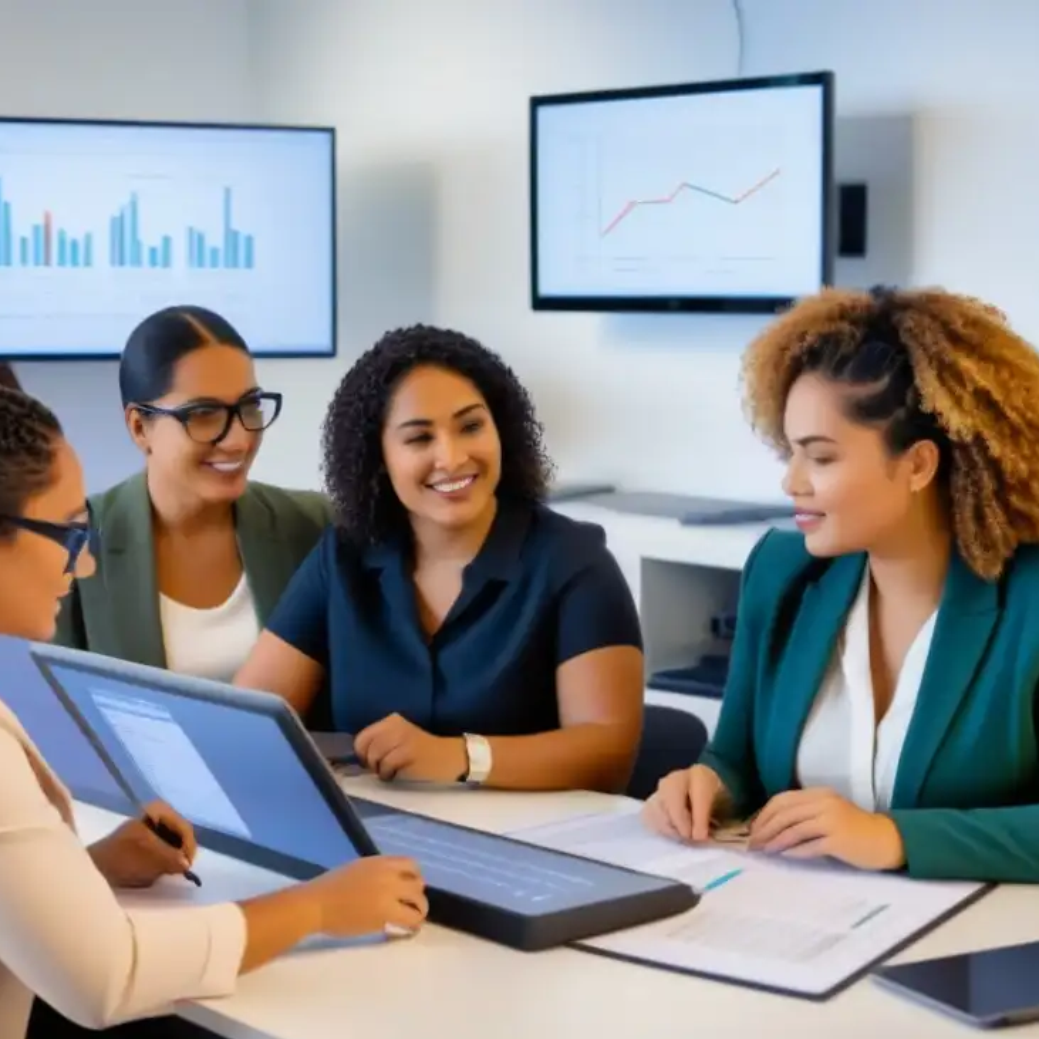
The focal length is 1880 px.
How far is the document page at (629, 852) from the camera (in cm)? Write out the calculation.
Edges: (529, 828), (723, 885)
True span ≈ 21.4 cm
Span in the image = sqrt((723 - 529)^2 + (885 - 828)^2) = 202 px
Distance = focal length * true span / span in the image = 1880 * 21.4 / 202 = 199.2 cm
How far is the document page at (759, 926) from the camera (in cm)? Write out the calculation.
Edges: (580, 944), (987, 888)
True span ≈ 37.9 cm
Span in the image = sqrt((987 - 580)^2 + (944 - 888)^2) = 411 px
Distance = focal length * true span / span in the image = 1880 * 37.9 / 411 = 173.4 cm
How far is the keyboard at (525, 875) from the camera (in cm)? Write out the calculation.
Edges: (357, 812), (697, 899)
True span ≈ 33.4 cm
Span in the image = sqrt((697 - 357)^2 + (899 - 812)^2) = 351 px
Distance = focal length * true span / span in the image = 1880 * 33.4 / 351 = 178.9 cm
